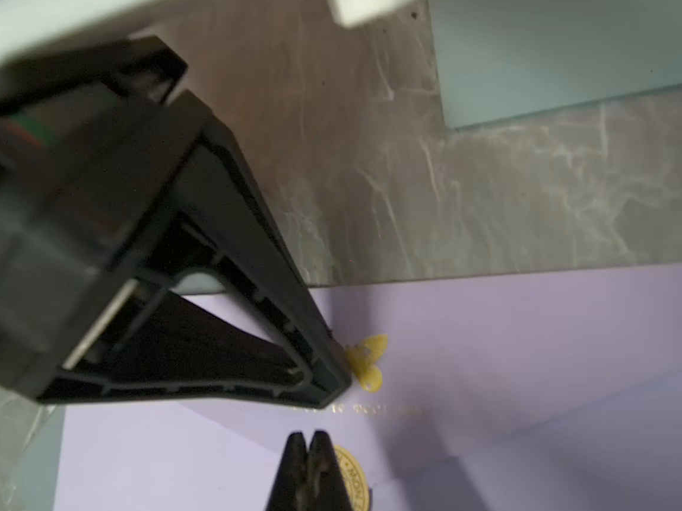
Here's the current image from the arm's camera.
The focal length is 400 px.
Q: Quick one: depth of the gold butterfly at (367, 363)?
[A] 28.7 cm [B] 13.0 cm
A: [B]
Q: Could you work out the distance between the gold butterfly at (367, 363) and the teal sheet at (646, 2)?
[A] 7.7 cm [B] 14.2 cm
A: [B]
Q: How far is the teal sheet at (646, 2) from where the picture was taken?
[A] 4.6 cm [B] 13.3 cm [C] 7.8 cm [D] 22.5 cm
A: [B]
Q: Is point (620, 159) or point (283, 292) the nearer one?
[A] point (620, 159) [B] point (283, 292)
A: [B]
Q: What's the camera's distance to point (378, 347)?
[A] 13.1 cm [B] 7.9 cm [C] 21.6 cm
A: [A]
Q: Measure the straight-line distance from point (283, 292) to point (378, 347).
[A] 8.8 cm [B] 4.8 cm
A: [B]
